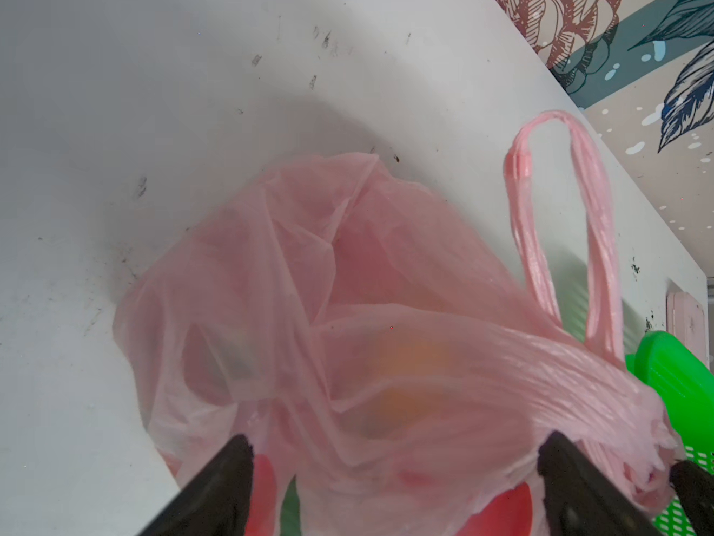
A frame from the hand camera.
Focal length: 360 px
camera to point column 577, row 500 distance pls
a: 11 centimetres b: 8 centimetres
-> b
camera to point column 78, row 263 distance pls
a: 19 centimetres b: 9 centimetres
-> a
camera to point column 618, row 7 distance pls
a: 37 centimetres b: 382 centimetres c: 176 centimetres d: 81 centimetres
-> a
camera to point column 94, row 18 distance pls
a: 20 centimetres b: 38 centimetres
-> a
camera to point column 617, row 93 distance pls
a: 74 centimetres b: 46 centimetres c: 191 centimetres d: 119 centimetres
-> b
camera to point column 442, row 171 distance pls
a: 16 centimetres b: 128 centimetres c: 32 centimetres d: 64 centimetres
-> c
